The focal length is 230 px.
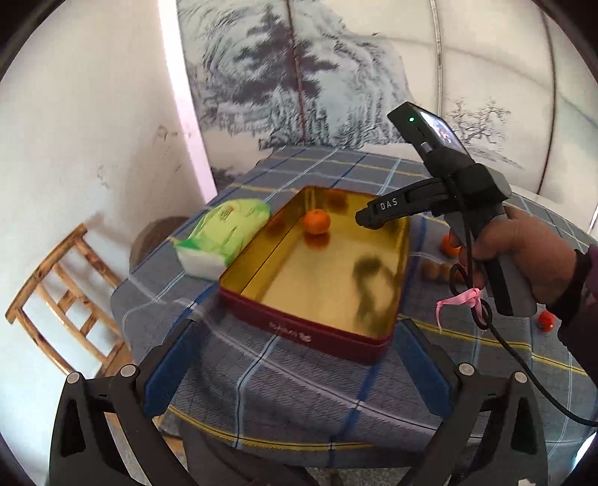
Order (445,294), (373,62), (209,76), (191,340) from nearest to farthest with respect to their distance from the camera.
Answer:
(191,340) < (445,294) < (373,62) < (209,76)

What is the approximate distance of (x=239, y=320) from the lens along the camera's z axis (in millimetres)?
246

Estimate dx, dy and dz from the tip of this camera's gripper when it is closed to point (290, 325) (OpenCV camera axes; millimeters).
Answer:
(-6, 30, 68)

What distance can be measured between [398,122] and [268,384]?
10.57 inches

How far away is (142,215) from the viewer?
31.28 inches

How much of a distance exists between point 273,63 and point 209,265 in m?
0.773

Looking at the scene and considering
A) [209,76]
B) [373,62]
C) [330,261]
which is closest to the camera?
[330,261]

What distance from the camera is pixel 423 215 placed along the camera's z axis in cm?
35.9

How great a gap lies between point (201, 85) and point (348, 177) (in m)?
0.772

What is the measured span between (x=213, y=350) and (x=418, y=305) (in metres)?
0.233

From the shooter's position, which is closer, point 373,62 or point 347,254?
point 347,254

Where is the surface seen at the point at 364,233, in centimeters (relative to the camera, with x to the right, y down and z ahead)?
(10.5, -3.1, 34.6)

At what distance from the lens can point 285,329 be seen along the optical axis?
0.686ft

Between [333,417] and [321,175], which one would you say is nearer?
[333,417]

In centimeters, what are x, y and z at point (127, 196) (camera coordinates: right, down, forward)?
(-67.6, -22.6, 70.9)

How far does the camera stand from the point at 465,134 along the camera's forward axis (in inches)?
22.31

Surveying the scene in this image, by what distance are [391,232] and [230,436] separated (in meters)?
0.347

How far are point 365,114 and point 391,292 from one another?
2.241ft

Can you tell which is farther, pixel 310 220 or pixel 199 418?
pixel 310 220

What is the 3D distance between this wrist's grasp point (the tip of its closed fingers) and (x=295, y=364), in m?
0.099

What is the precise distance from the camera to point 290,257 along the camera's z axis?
322mm

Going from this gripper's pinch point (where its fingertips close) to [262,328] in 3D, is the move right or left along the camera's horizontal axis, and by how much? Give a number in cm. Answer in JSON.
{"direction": "left", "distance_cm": 3.6}

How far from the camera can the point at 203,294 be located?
23.8 cm

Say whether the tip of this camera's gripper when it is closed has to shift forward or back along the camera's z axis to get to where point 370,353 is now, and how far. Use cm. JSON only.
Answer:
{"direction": "forward", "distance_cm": 4.5}

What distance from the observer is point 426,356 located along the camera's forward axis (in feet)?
0.235

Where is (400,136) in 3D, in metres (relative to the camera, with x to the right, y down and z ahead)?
(0.364, -0.416, 0.681)

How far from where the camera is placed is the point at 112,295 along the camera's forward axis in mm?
288
